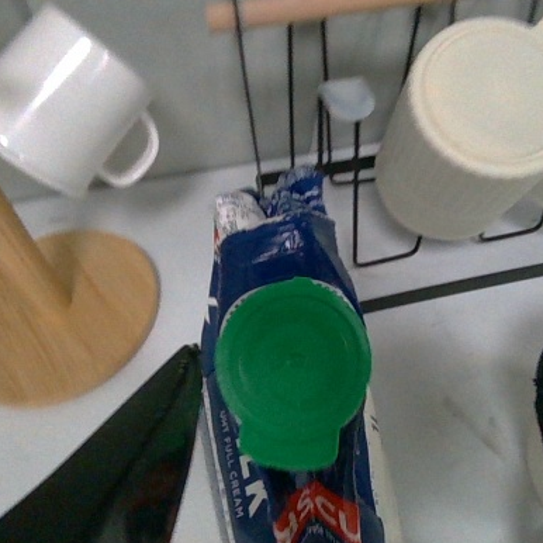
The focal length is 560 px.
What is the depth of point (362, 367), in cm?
10.2
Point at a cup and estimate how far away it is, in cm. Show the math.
Pixel: (58, 100)
Endpoints: (24, 172), (117, 57)
Span in the image = sqrt((117 - 24)^2 + (172 - 57)^2) = 148 px
True span: about 6.6 cm
Depth = focal length * true span / span in the image = 560 * 6.6 / 148 = 25.0 cm
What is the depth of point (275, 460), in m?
0.099
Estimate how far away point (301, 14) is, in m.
0.262
